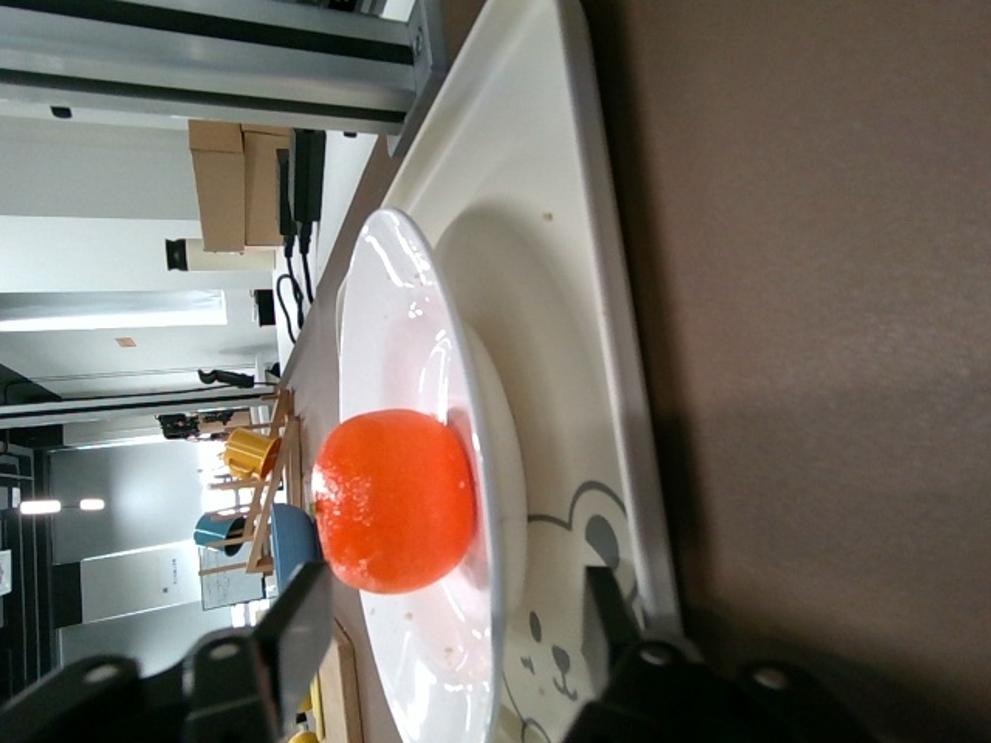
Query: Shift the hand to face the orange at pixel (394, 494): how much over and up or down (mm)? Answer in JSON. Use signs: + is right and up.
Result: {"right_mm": -26, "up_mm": 11}
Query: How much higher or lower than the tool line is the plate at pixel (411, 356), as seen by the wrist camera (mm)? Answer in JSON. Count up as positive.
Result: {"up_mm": 55}
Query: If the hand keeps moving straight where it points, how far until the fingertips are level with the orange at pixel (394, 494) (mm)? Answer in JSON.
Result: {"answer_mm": 51}
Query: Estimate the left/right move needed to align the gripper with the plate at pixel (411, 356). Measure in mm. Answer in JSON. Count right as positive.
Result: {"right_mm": -28}
